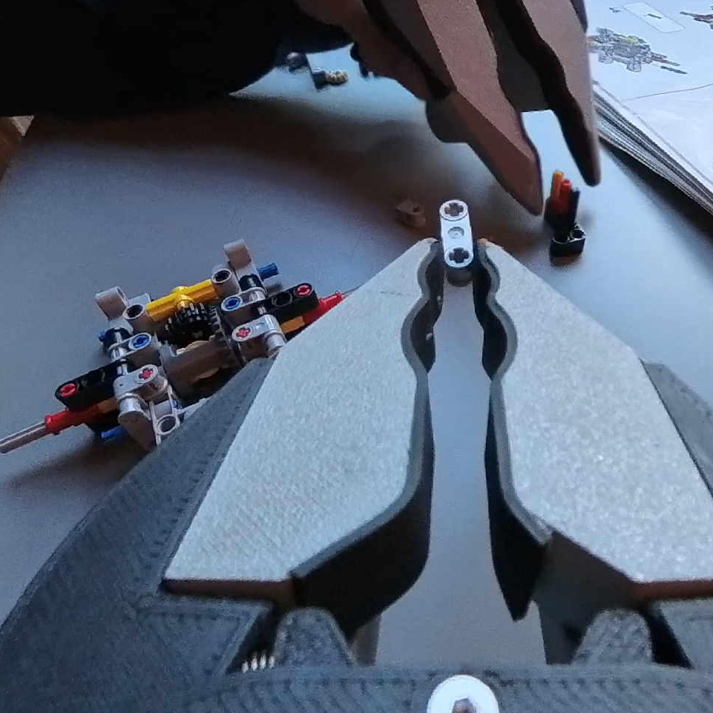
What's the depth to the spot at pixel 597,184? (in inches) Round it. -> Maybe 10 in.
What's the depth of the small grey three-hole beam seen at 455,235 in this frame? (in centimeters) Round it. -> It's roughly 14 cm from the lens.
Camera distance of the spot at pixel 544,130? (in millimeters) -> Around 301 mm.
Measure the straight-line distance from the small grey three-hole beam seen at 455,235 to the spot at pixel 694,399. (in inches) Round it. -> I get 3 in.
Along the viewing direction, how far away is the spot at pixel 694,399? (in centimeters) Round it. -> Roughly 8 cm from the viewpoint.
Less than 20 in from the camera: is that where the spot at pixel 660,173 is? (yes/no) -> yes
